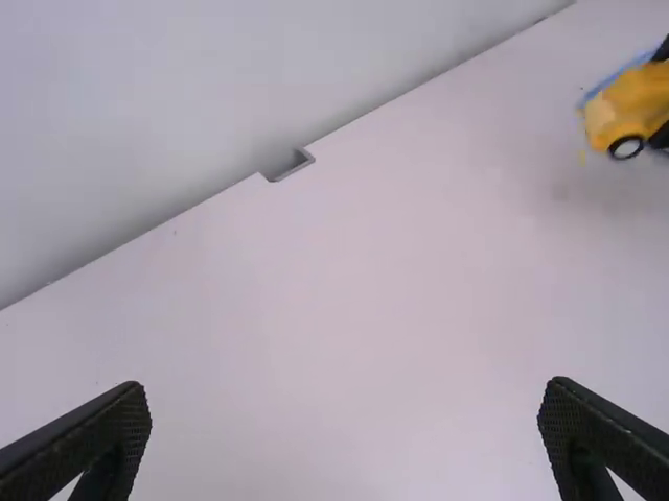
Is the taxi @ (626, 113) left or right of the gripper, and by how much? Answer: Looks like 23 cm to the right.
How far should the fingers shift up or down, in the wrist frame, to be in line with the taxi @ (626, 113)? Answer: Offset is 3 cm up.
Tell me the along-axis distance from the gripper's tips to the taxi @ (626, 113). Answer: 28 cm in the pointing direction.
